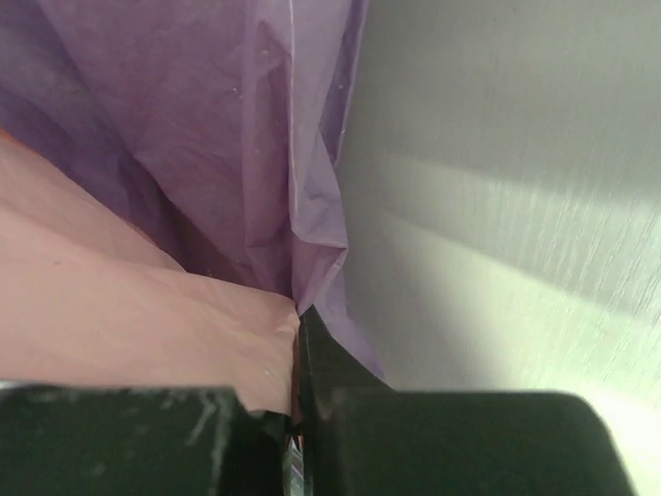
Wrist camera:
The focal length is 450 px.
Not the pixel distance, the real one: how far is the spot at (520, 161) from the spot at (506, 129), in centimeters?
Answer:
1.0 centimeters
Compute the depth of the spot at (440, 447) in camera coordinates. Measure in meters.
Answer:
0.029 meters
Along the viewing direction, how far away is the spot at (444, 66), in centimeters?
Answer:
12.8 centimeters
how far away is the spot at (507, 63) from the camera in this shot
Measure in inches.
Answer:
4.6 inches
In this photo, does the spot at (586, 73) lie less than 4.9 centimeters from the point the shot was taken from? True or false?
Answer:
False
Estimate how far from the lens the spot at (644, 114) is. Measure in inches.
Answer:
4.1 inches
